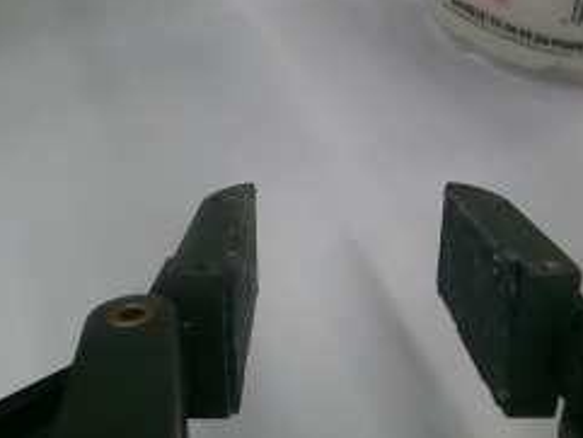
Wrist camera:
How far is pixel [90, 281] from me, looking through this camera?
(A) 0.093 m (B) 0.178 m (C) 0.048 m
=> (B)
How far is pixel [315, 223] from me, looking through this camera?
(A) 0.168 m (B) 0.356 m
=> (A)
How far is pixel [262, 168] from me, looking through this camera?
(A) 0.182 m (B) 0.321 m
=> (A)
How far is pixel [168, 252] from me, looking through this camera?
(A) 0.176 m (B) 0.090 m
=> (A)
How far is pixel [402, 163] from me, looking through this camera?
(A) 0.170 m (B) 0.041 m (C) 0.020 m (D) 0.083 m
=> (A)
